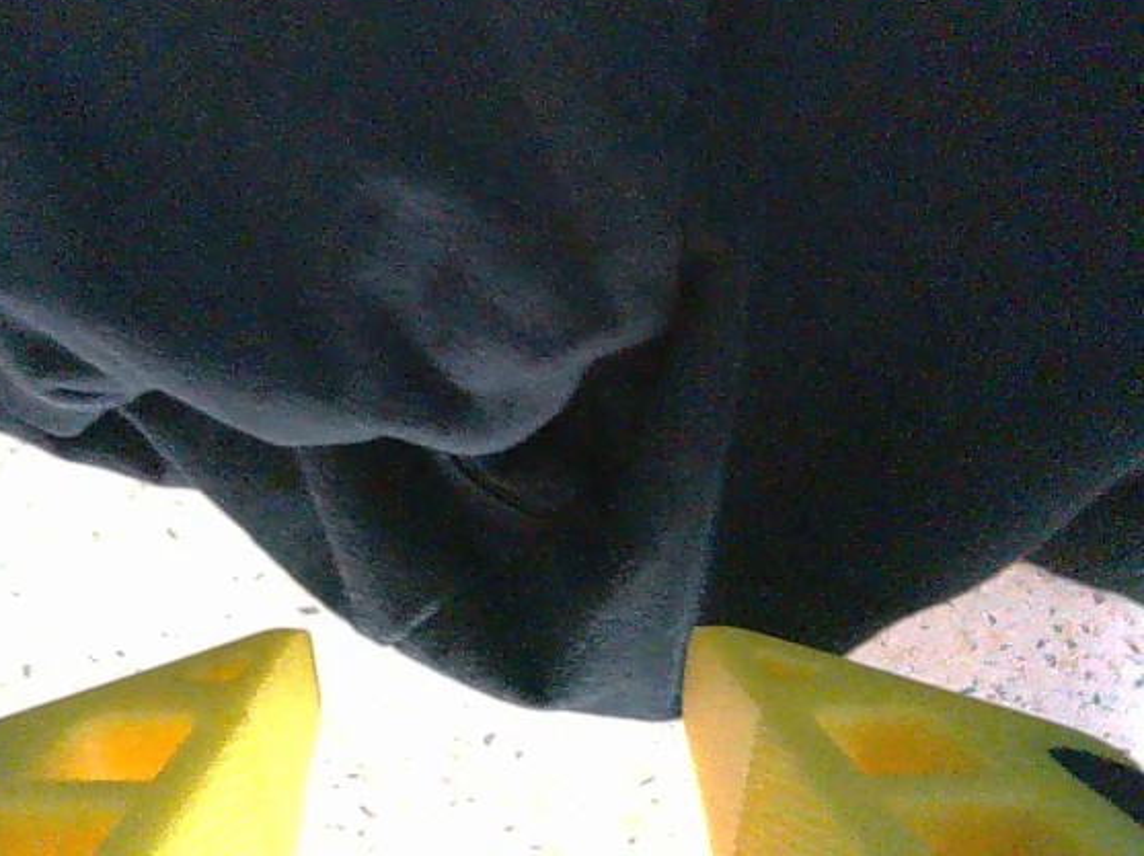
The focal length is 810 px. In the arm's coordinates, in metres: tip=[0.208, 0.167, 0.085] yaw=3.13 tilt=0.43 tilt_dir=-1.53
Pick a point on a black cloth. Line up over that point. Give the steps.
Black cloth: pixel (621, 259)
Spot straight below the gripper: (506, 557)
Error right in the picture: about 0.016 m
Error up in the picture: about 0.049 m
Picture right, in the arm's axes = (cos(yaw), sin(yaw)) = (cos(3.13), sin(3.13)) = (-1.000, 0.012)
Picture up, in the arm's axes = (-sin(yaw), cos(yaw)) = (-0.012, -1.000)
Move = error right * picture right + error up * picture up = 0.016 * (-1.000, 0.012) + 0.049 * (-0.012, -1.000) = (-0.017, -0.049) m
Target = tip + move = (0.208, 0.167) + (-0.017, -0.049) = (0.191, 0.118) m
Distance to move = sqrt((-0.017)^2 + (-0.049)^2) = 0.052 m
Lined up before moving (within 0.02 m)? 0.052 >= 0.02, so no
